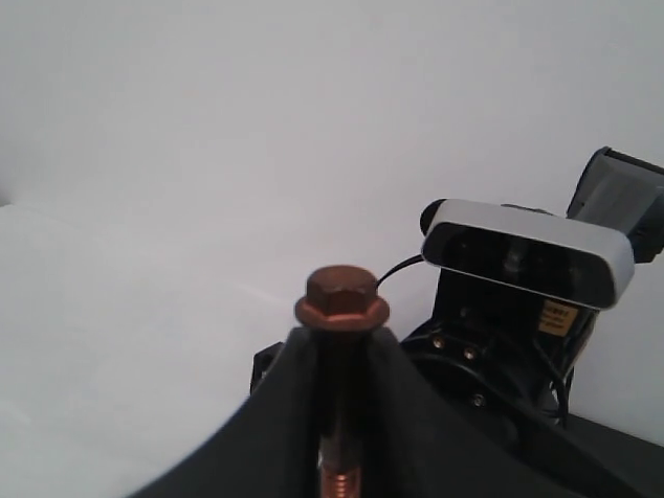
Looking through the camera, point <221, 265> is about 78.9 cm away.
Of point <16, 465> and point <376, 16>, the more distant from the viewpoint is point <376, 16>.
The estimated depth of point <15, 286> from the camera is 65.1 cm.
